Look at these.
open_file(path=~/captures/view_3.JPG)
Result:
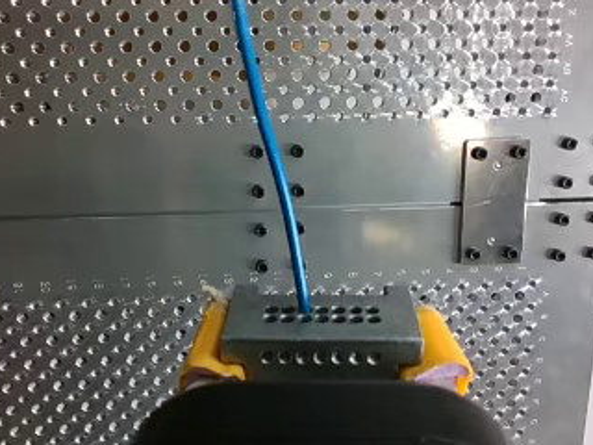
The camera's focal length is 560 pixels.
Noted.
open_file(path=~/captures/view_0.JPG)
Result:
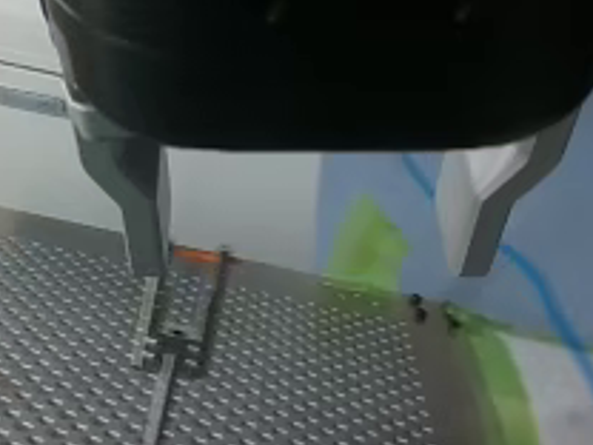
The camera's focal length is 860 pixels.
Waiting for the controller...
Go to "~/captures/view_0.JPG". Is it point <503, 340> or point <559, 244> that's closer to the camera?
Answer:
point <503, 340>
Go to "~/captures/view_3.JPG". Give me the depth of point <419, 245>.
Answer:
17.7 inches
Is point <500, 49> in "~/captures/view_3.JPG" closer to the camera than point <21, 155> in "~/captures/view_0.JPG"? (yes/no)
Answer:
yes
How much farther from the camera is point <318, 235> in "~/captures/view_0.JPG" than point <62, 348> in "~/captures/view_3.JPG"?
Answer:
23.0 inches
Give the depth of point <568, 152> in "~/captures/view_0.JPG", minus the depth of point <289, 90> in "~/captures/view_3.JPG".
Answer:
27.9 inches
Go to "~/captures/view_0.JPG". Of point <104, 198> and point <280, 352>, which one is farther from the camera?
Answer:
point <104, 198>
